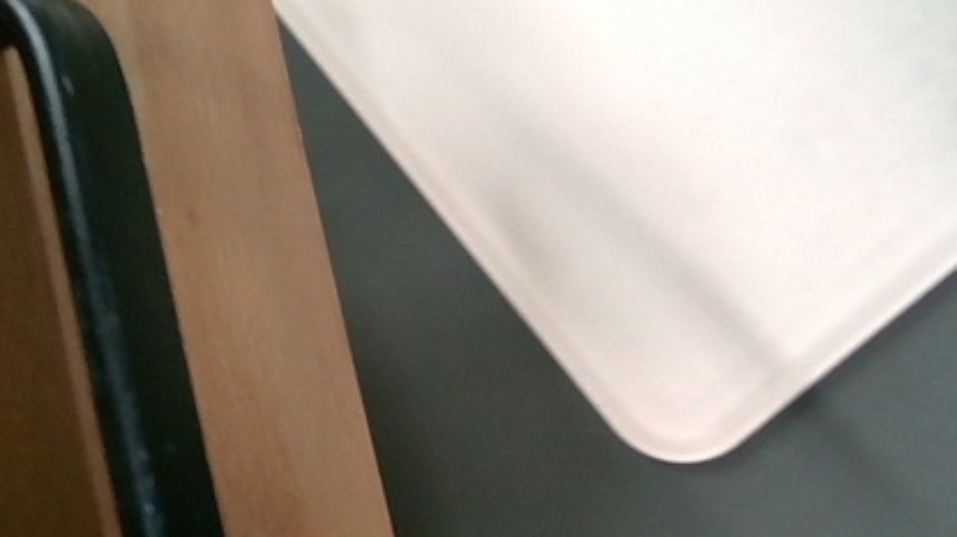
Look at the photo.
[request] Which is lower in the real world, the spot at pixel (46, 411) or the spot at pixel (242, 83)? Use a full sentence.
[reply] Of the spot at pixel (46, 411) and the spot at pixel (242, 83), the spot at pixel (242, 83) is lower.
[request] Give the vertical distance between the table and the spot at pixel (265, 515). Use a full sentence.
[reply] Relative to the table, the height of the spot at pixel (265, 515) is 8.1 in.
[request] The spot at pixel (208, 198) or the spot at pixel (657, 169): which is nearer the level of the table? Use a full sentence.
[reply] Of the spot at pixel (208, 198) and the spot at pixel (657, 169), the spot at pixel (657, 169) is lower.
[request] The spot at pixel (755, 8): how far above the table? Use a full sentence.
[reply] Measured up from the table, the spot at pixel (755, 8) is at 0.0 in.
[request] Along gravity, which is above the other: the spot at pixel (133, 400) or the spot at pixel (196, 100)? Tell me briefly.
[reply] The one that's higher is the spot at pixel (133, 400).
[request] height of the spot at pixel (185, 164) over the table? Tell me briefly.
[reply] The spot at pixel (185, 164) is 7.9 in above the table.
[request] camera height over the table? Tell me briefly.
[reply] The lens's height over the table is 13.7 in.
